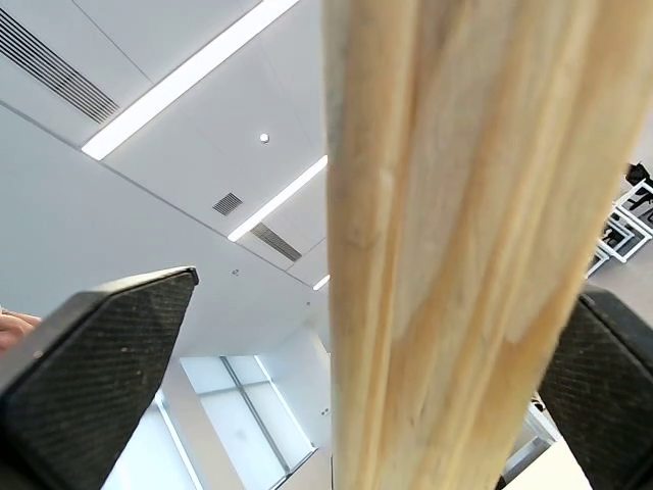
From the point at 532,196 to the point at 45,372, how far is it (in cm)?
7.6

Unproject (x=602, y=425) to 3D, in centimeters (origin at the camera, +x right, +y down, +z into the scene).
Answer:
(5.3, 3.3, 6.1)

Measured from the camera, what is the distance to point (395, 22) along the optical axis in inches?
1.25

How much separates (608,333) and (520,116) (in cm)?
4.9

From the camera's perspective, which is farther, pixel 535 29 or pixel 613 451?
pixel 613 451

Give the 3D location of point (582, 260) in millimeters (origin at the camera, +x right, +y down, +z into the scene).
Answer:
(40, 0, 51)

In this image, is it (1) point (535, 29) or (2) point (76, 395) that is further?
(2) point (76, 395)

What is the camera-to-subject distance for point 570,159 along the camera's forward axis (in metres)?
0.040

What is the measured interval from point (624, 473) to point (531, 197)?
0.060 m

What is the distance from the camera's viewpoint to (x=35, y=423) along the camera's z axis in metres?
0.045

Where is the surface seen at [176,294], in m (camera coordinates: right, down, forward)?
(-0.045, 0.010, 0.085)

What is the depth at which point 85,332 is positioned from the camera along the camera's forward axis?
0.056 m

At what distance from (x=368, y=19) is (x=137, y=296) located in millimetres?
70

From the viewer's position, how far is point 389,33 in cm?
3.2

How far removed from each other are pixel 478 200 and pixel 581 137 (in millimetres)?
15

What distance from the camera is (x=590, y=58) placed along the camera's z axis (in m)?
0.035

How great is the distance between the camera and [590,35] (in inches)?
1.32

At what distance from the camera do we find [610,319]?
6.0 centimetres

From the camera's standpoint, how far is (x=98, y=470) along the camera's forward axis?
0.056m

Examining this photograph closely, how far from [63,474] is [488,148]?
3.34 inches
